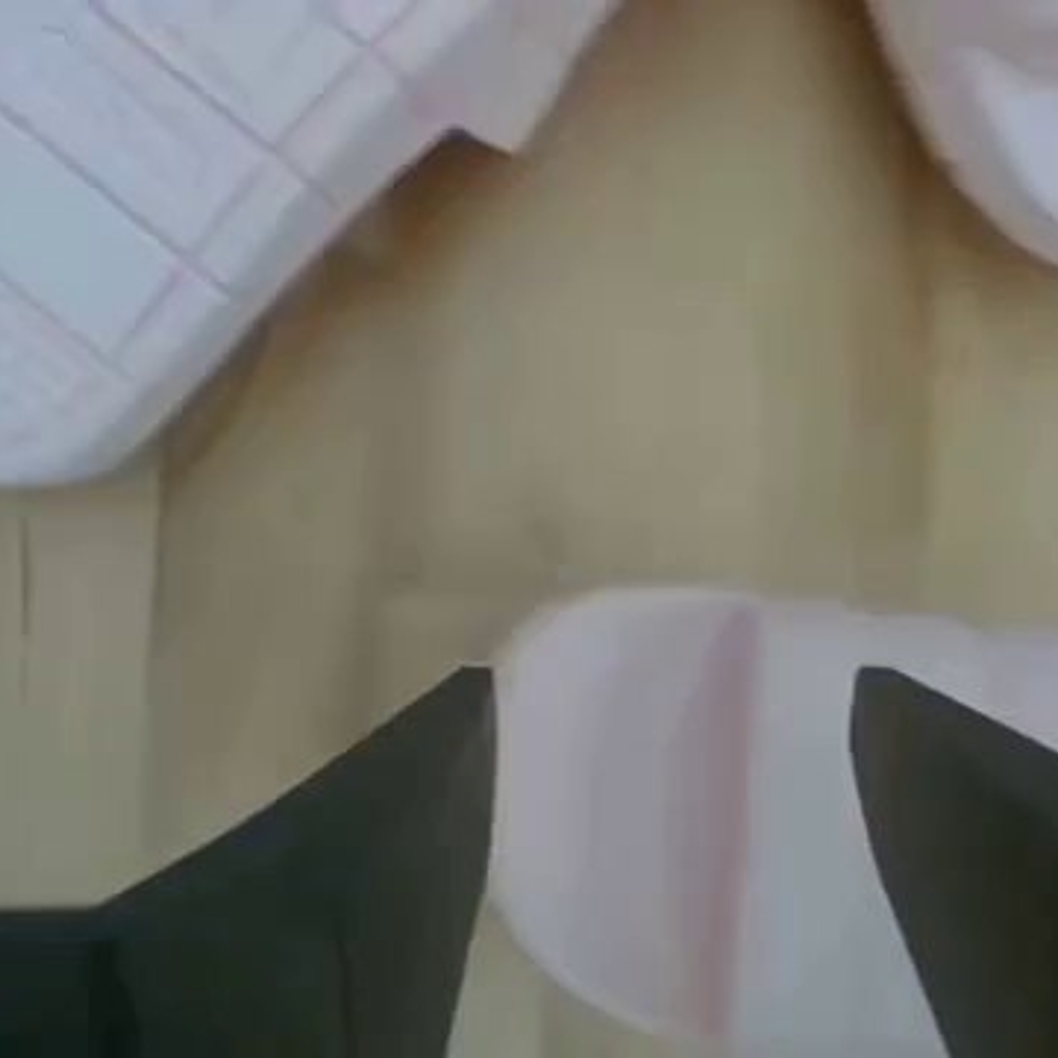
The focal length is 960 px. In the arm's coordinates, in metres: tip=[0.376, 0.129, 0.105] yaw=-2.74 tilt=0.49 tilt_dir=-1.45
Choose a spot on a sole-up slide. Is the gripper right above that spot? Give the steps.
Sole-up slide: at (86, 163)
Going straight down, the gripper lands at: (572, 672)
Error right in the image ≈ -0.094 m
Error up in the image ≈ 0.092 m
Image right, in the arm's axes = (cos(yaw), sin(yaw)) = (cos(-2.74), sin(-2.74)) = (-0.920, -0.391)
Image up, in the arm's axes = (-sin(yaw), cos(yaw)) = (0.391, -0.920)
Move = error right * image right + error up * image up = -0.094 * (-0.920, -0.391) + 0.092 * (0.391, -0.920) = (0.122, -0.048) m
Goal = tip + move = (0.376, 0.129) + (0.122, -0.048) = (0.498, 0.081) m
Length of the move = sqrt(0.122^2 + (-0.048)^2) = 0.131 m
Lined up (within 0.02 m)? 0.131 >= 0.02, so no
